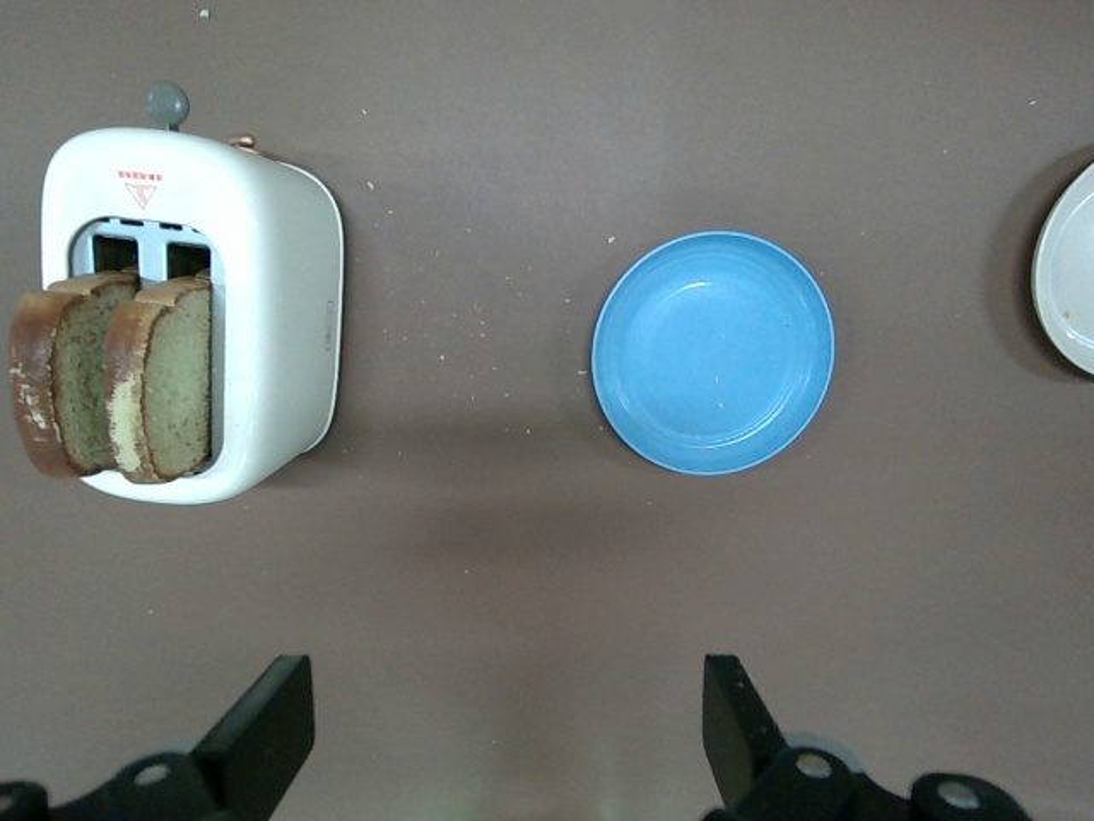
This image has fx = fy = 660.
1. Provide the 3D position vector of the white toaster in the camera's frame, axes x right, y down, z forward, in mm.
-168, -78, 400
